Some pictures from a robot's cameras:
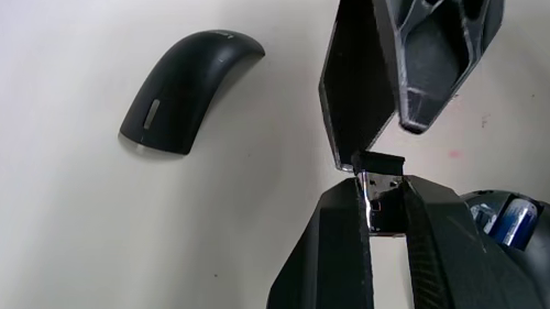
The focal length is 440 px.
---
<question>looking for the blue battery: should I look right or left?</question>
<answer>right</answer>
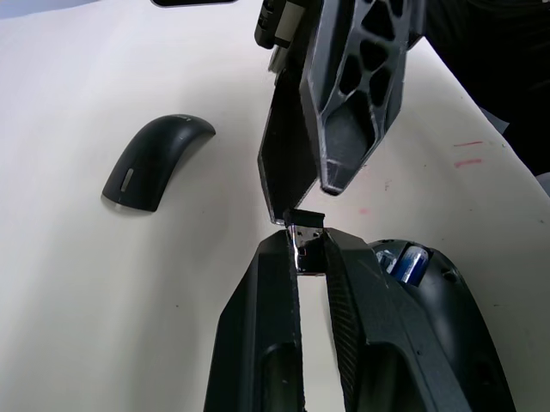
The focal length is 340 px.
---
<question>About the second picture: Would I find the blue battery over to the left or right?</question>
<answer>right</answer>
